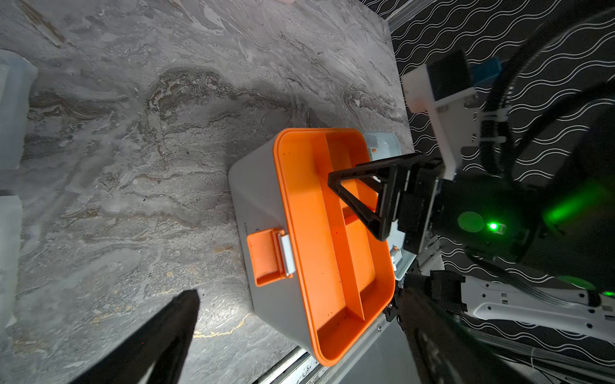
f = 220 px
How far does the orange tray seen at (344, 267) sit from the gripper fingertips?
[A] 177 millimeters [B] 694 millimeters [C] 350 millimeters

[A]

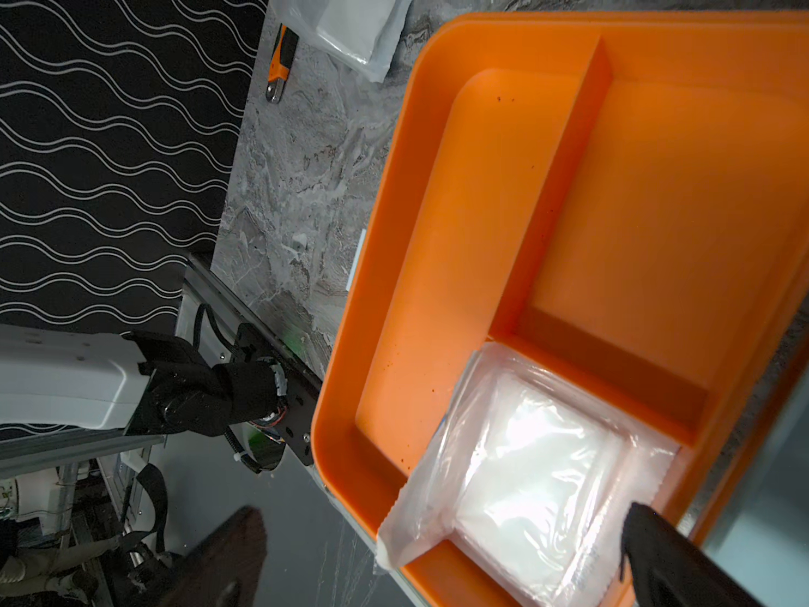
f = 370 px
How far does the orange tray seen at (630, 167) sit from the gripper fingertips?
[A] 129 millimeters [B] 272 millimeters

[A]

